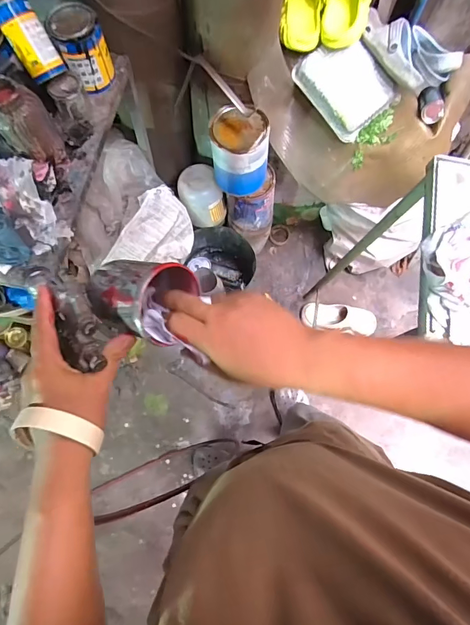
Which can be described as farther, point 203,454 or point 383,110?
point 203,454

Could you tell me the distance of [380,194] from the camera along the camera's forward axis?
118.0 cm

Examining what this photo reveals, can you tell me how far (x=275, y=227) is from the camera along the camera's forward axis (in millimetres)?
1600

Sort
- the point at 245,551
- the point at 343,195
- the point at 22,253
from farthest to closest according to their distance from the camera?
the point at 343,195
the point at 22,253
the point at 245,551

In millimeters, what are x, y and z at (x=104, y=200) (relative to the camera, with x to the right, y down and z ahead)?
(-406, -348, 1195)

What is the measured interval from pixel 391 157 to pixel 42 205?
2.852ft

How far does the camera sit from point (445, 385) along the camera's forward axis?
1.011 feet

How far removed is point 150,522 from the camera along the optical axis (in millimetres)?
1321

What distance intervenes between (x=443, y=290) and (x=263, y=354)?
359 millimetres

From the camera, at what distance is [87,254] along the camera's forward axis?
4.004 feet

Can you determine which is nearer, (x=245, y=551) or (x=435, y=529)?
(x=435, y=529)

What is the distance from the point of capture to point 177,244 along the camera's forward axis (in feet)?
4.391

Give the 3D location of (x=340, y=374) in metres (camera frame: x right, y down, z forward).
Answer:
(0.092, 0.054, 0.332)

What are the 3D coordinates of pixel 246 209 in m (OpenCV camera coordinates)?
(0.039, -0.338, 1.265)

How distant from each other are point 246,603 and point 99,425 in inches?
7.53

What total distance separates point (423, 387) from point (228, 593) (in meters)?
0.215

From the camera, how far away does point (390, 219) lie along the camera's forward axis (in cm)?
87.1

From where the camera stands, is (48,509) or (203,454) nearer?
(48,509)

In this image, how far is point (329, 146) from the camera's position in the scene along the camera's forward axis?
109.1 centimetres

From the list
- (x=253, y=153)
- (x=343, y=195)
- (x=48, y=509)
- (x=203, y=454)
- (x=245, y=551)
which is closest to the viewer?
(x=245, y=551)

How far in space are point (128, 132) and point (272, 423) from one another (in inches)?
44.29

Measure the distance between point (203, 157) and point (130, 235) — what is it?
402mm

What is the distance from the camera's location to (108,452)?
1.423 m
